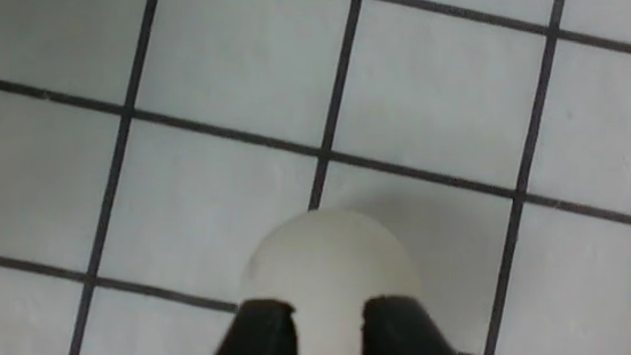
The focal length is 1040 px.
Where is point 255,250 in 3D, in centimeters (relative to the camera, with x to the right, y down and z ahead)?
(-1.5, 1.8, 25.7)

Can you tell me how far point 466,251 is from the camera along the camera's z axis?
26.1 centimetres

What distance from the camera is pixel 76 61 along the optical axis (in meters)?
0.26

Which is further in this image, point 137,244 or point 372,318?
point 137,244

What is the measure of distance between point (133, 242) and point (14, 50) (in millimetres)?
56

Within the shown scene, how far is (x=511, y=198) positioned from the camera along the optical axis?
262mm

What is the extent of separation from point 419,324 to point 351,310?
15.2cm

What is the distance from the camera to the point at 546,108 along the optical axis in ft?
0.86

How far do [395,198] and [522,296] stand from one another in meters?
0.04

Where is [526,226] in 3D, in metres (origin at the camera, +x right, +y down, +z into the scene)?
(0.053, 0.012, 0.262)

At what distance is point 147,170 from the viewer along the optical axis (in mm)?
256

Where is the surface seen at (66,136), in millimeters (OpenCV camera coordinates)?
(-61, -10, 255)

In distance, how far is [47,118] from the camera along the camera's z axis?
0.25 metres

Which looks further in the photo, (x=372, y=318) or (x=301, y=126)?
(x=301, y=126)

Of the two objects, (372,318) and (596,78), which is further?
(596,78)

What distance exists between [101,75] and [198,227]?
0.147 ft

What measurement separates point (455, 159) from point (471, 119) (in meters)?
0.01

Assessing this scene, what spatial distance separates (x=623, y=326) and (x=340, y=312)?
71 mm

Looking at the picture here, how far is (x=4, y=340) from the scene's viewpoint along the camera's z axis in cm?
25.4

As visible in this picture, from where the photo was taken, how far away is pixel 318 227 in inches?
10.14

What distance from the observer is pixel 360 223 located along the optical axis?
25.8 centimetres
